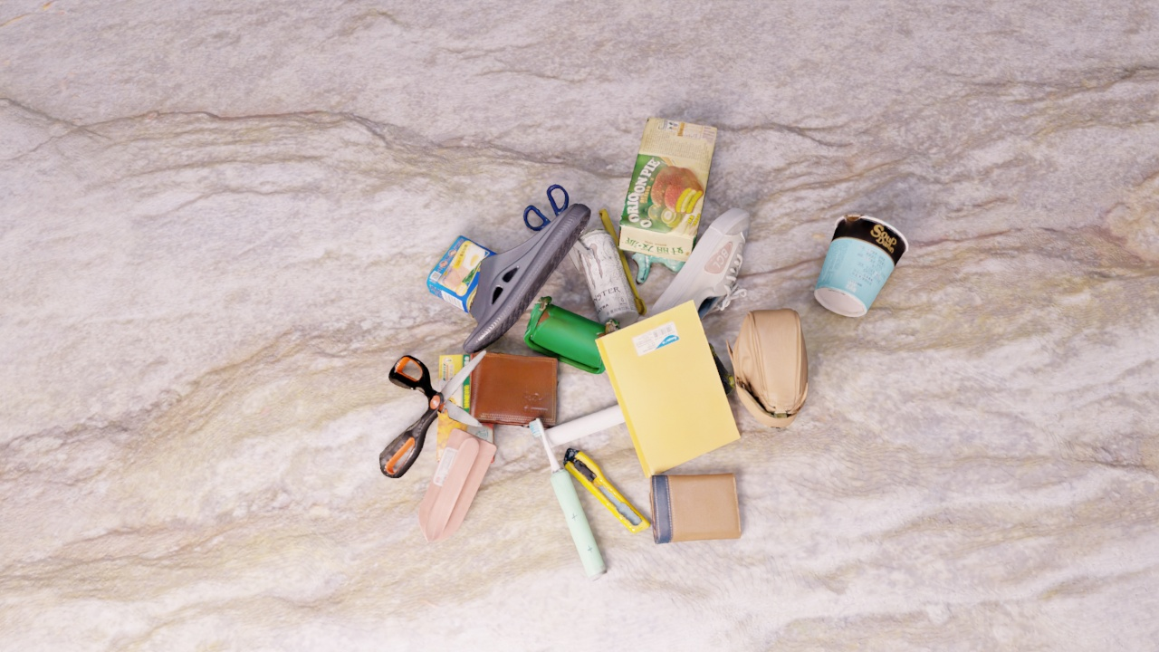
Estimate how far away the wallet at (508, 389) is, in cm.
115.1
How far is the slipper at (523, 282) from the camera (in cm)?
118.0
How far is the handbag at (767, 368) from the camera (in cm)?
108.8
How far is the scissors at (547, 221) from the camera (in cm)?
125.6
